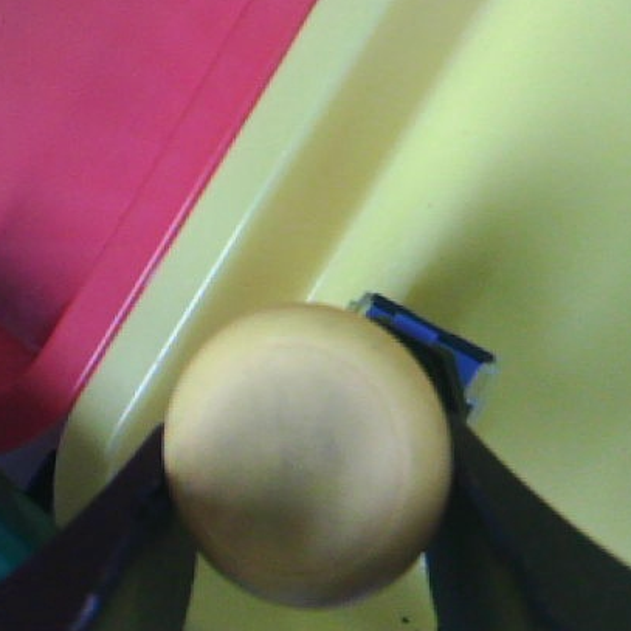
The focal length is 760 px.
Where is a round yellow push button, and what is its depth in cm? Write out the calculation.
Position in the image: (309, 453)
Opposite edges: (238, 321), (378, 587)
Apparent size = √((378 − 238)² + (587 − 321)²) = 301 px
Physical size ≈ 3.8 cm
Distance = focal length × physical size / apparent size = 760 × 3.8 / 301 = 9.6 cm
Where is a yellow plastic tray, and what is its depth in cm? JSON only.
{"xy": [614, 224], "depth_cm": 17.0}
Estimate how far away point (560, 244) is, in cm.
17.3
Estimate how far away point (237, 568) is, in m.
0.096
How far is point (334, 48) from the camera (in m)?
0.162
